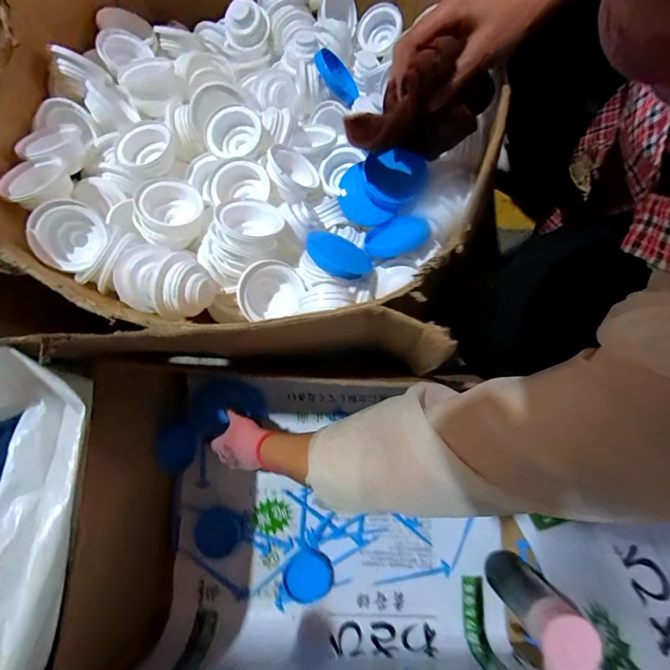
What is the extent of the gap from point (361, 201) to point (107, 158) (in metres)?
0.33

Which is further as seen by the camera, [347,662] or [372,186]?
[347,662]

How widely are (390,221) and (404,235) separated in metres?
0.03

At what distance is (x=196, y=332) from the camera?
1.028ft

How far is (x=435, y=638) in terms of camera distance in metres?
0.58

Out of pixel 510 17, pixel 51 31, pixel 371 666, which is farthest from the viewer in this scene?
pixel 51 31

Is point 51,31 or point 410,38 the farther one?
point 51,31

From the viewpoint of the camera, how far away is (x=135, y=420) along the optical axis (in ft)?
1.92

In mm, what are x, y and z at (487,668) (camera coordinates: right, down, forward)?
(218, 477, 512)

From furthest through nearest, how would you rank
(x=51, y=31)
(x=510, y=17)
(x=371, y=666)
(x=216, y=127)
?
(x=51, y=31)
(x=371, y=666)
(x=216, y=127)
(x=510, y=17)

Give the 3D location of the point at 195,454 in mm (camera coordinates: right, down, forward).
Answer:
(-248, 212, 637)

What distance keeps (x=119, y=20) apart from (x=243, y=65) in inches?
7.03

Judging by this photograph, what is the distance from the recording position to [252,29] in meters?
0.57

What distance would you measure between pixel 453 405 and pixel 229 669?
1.880 ft

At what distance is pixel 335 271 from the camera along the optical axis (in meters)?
0.40

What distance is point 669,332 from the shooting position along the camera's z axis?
0.15 meters

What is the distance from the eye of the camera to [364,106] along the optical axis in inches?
20.82

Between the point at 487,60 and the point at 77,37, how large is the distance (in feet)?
2.30

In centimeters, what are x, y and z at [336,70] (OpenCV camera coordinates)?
(0.3, -39.9, 54.1)

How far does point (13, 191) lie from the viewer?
0.41 meters

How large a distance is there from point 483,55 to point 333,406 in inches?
20.74

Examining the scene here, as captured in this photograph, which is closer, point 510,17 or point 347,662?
point 510,17

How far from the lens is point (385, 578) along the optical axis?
2.007 ft
